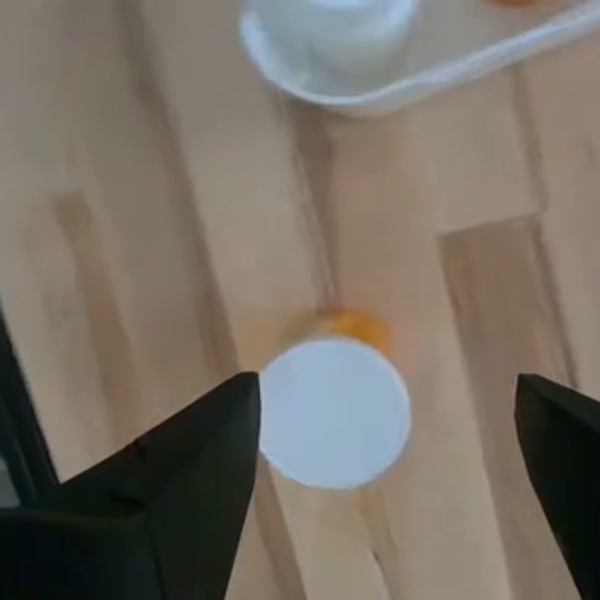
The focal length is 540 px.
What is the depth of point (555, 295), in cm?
20.5
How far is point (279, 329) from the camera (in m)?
0.216
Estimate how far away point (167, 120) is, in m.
0.208
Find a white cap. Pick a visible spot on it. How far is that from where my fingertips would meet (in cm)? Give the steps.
Where the fingertips would meet: at (395, 393), depth ~ 10.9 cm
White cap: at (337, 419), depth ~ 14.8 cm
Ahead = object depth - fingertip depth = 14.8 - 10.9 = 3.9 cm
Right of the fingertips ~ -1.2 cm
Down from the fingertips ~ 1.4 cm
Distance = sqrt(ahead**2 + right**2 + down**2) = sqrt(3.9**2 + (-1.2)**2 + 1.4**2) = 4.3 cm
